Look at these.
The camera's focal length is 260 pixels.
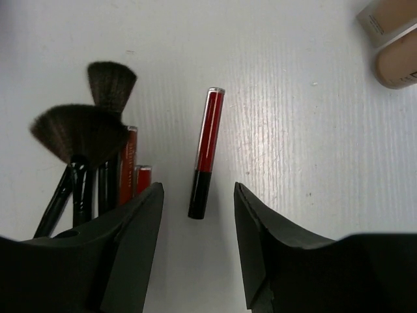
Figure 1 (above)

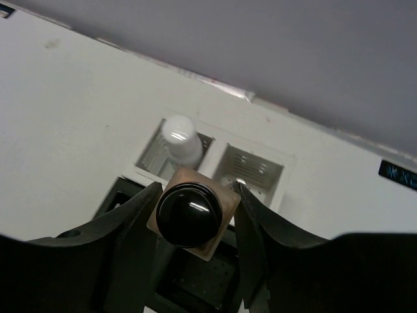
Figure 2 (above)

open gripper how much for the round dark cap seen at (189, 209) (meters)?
0.029 metres.

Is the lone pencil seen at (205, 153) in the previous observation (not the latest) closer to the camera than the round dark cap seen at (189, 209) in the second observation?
No.

